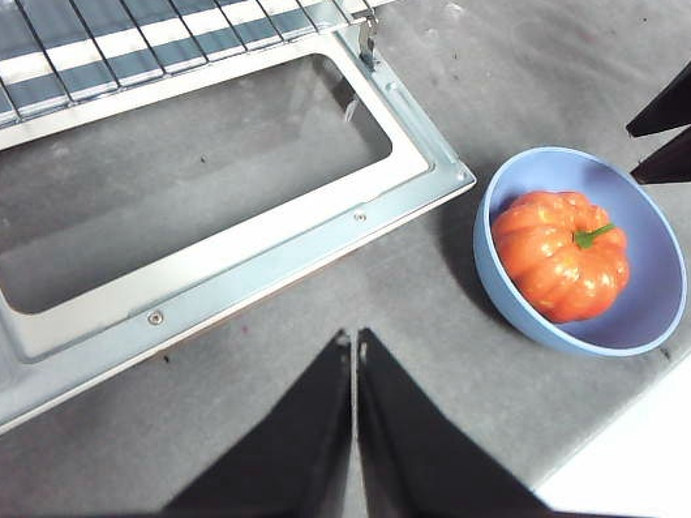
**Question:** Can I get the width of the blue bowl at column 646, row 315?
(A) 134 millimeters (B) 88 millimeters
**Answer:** A

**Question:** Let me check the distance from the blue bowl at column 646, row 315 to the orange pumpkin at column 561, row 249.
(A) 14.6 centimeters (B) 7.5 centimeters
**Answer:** B

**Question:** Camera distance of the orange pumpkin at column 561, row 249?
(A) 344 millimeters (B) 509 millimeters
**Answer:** A

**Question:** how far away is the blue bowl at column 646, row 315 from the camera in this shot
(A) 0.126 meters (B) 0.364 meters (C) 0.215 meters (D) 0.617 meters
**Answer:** B

